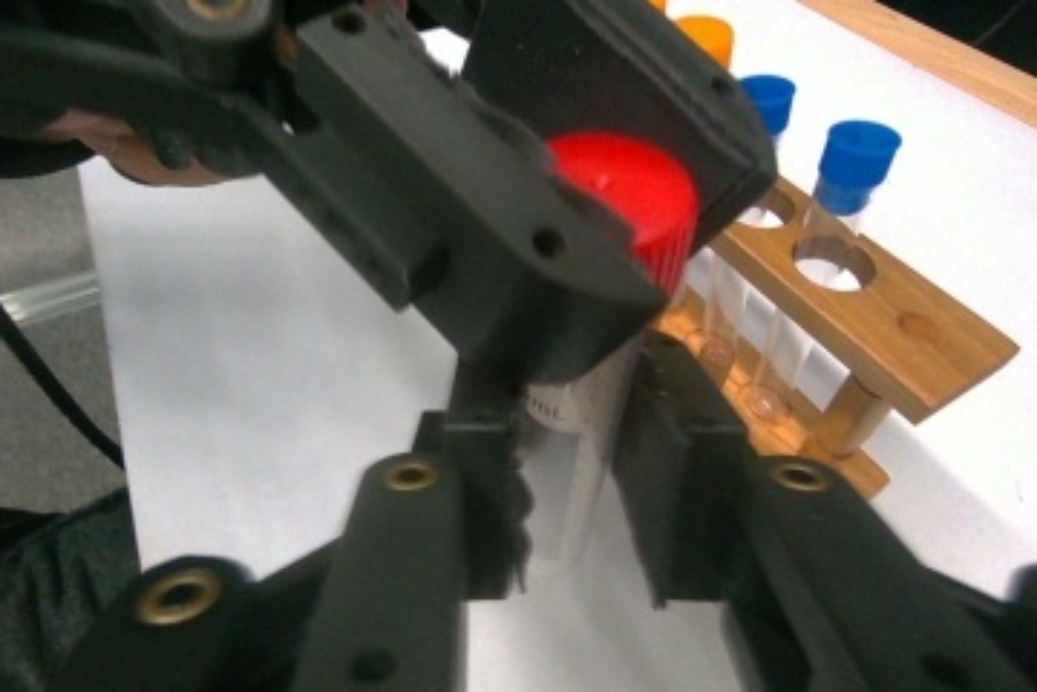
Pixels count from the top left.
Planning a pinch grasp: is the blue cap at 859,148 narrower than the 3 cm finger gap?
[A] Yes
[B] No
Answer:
[A] Yes
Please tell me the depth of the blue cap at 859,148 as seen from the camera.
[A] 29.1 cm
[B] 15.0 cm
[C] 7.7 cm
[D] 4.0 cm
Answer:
[B] 15.0 cm
